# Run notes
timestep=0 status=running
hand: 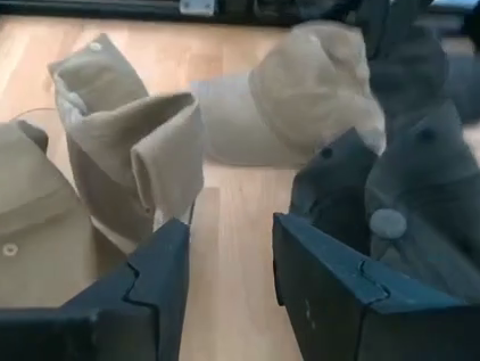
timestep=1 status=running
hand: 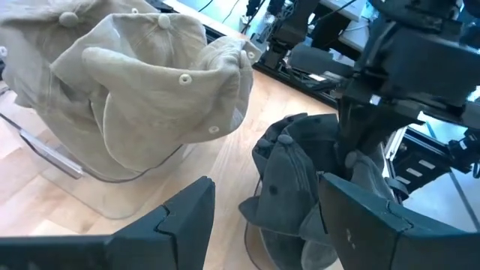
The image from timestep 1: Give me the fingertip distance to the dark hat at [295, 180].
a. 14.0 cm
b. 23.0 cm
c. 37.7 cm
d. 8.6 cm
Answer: a
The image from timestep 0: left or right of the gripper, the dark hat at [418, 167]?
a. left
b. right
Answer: b
